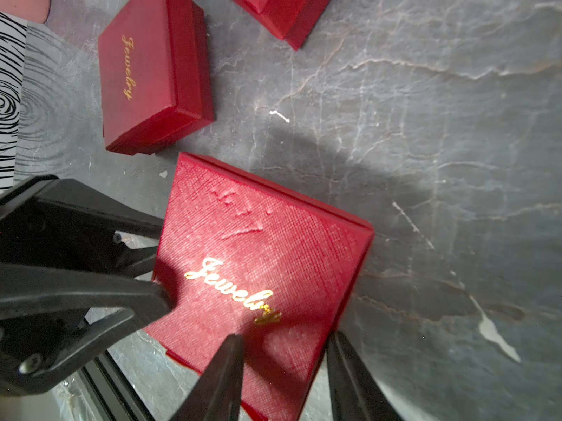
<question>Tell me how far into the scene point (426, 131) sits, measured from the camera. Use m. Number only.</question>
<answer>0.098</answer>
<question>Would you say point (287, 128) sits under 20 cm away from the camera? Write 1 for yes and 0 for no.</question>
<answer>1</answer>
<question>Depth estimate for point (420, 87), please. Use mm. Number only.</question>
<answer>100</answer>
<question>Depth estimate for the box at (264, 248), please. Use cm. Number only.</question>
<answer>9.1</answer>
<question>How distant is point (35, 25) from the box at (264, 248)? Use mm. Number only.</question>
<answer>586</answer>
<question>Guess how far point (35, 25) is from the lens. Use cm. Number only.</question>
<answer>39.4</answer>
